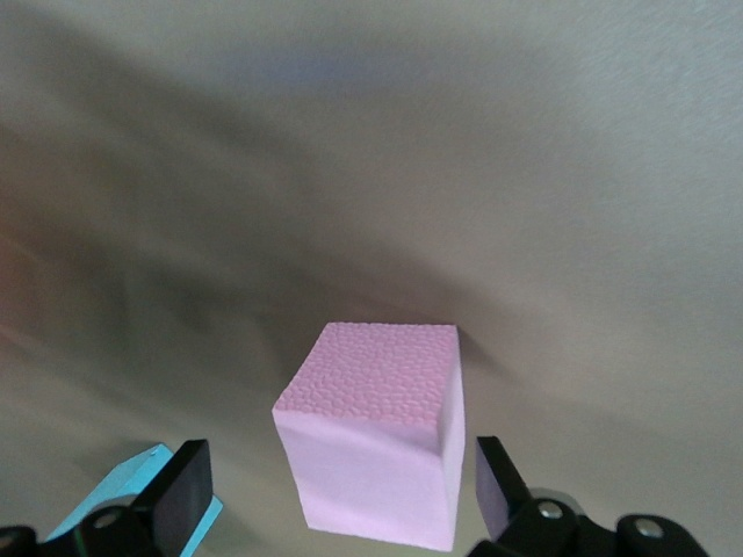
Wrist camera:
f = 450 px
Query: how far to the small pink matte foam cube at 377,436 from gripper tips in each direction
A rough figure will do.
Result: right: 12 mm; up: 12 mm; back: 19 mm
